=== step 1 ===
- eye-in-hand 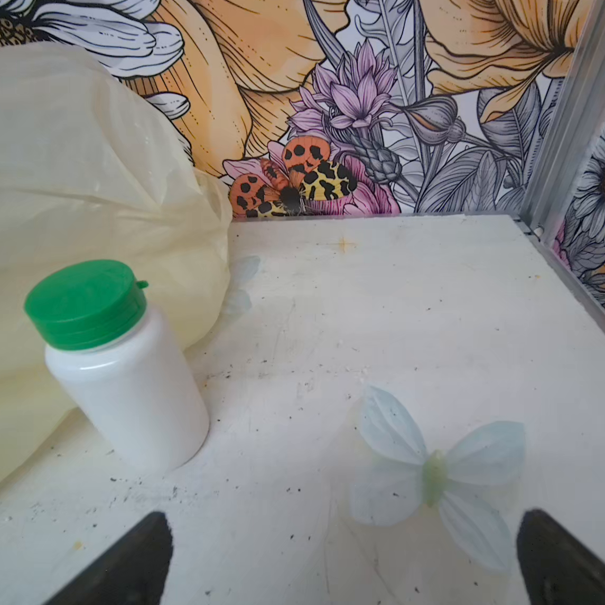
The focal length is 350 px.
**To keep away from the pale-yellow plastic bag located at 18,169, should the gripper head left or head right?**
right

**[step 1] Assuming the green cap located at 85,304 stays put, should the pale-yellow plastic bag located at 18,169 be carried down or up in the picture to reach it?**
down

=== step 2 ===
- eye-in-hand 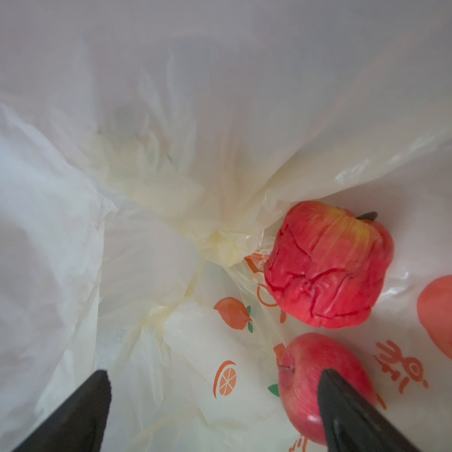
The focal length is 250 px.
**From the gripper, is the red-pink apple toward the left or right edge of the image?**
right

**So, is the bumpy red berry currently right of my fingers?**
Yes

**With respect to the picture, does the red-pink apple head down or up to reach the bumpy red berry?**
up

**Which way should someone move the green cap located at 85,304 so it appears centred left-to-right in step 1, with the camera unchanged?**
right

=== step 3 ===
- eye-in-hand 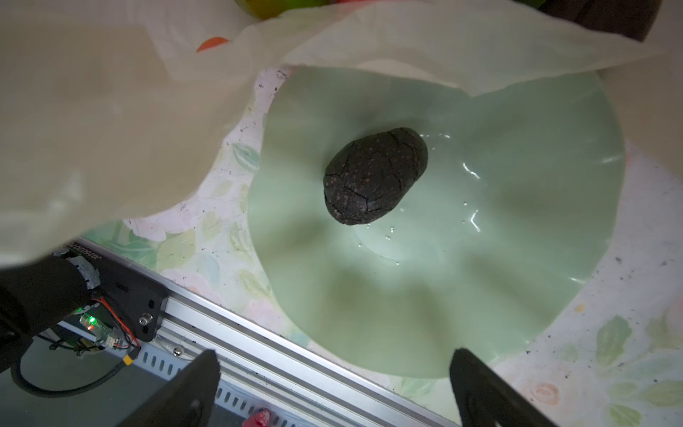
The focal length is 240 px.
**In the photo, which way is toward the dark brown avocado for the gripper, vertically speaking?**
up

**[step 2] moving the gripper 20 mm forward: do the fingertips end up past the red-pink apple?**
No

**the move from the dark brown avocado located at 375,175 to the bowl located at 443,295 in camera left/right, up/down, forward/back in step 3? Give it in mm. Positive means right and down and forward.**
+67, +86, +52

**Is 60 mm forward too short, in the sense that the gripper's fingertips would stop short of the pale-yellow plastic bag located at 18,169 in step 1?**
Yes

